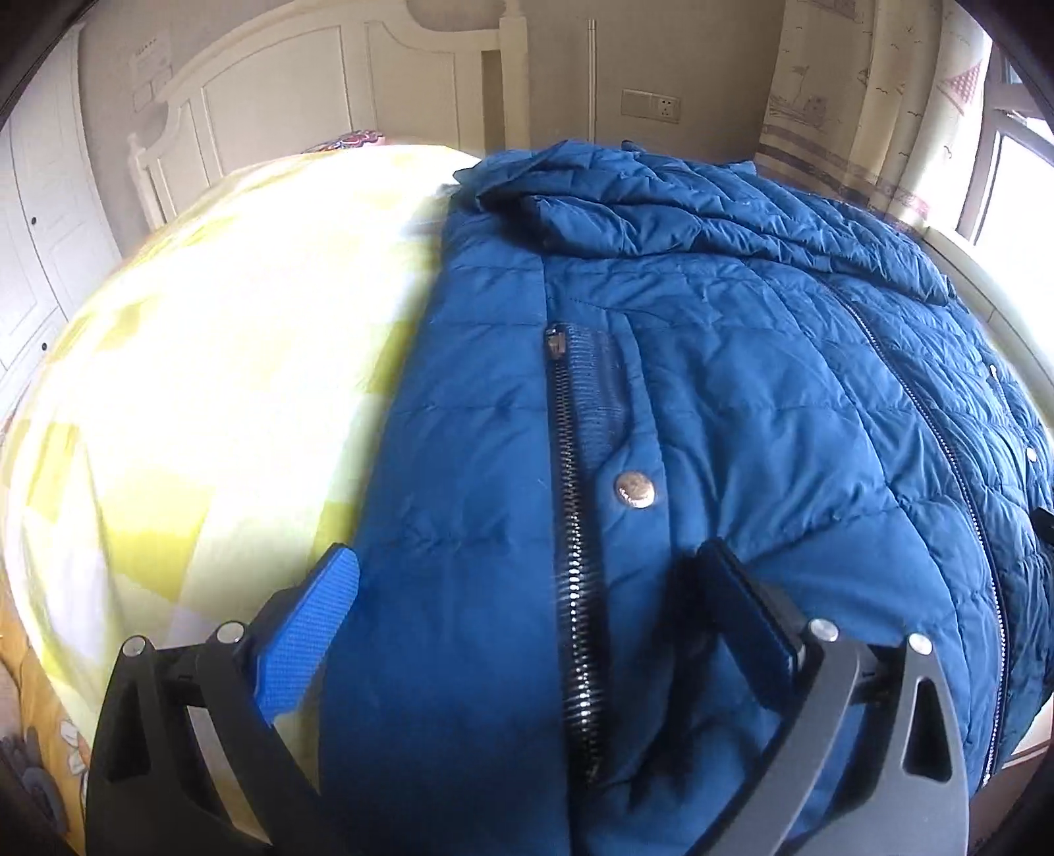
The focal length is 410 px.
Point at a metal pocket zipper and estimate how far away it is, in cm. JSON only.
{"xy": [575, 527], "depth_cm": 10.9}
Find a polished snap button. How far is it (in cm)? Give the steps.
Location: (636, 491)
Edges: (614, 489), (655, 489)
Size in pixels = 655 - 614 = 41 px
Physical size ≈ 1.2 cm
Depth = focal length · physical size / size in pixels = 410 · 1.2 / 41 = 12.0 cm
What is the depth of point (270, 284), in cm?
19.8
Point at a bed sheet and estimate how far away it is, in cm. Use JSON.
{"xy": [197, 368], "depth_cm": 15.4}
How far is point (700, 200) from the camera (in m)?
0.207
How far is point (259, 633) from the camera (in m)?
0.063
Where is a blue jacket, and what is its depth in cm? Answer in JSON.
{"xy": [724, 368], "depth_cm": 14.2}
